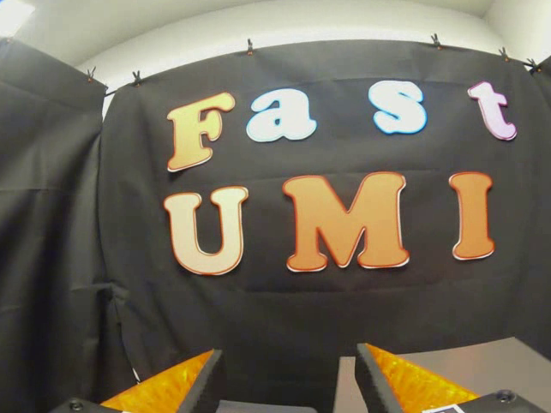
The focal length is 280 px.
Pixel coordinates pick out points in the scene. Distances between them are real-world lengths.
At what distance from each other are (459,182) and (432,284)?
15.34 inches

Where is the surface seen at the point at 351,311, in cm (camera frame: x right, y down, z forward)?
(23.9, 37.3, 79.8)

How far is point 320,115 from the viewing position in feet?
3.112

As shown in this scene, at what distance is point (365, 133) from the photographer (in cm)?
89.0

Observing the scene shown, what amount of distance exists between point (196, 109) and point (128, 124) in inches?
13.72

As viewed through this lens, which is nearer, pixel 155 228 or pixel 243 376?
pixel 243 376

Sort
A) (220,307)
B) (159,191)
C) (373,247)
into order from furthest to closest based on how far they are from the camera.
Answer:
(159,191), (220,307), (373,247)

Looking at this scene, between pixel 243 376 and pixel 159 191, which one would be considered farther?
pixel 159 191

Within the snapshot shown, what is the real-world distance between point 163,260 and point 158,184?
0.345 metres

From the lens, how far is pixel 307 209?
87.3 cm

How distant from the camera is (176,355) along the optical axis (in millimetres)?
959

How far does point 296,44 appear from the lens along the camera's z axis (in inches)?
41.79

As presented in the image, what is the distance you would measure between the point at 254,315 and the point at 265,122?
784 millimetres

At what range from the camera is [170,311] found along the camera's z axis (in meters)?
0.978

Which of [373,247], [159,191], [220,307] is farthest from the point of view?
[159,191]

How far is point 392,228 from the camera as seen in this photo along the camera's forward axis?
797 mm

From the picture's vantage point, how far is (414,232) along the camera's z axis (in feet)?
2.566

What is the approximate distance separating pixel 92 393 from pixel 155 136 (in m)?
1.235

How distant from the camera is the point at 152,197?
105.8 cm

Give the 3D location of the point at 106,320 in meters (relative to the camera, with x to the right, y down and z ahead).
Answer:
(-0.668, 0.479, 0.860)

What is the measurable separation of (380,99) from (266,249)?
731 mm

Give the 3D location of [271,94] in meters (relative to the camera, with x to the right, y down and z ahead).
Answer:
(-0.021, -0.505, 1.022)
